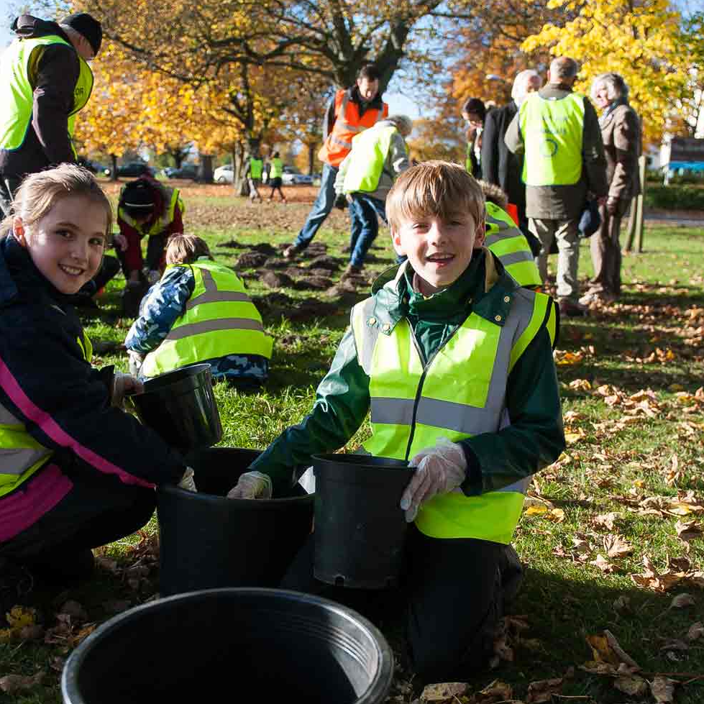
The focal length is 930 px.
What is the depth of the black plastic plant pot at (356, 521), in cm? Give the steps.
Opposite edges: (362, 453), (362, 590)
Physical span ≈ 38.3 cm
Apparent span = 590 - 453 = 137 px
Depth = focal length × physical span / apparent span = 930 × 38.3 / 137 = 260.0 cm
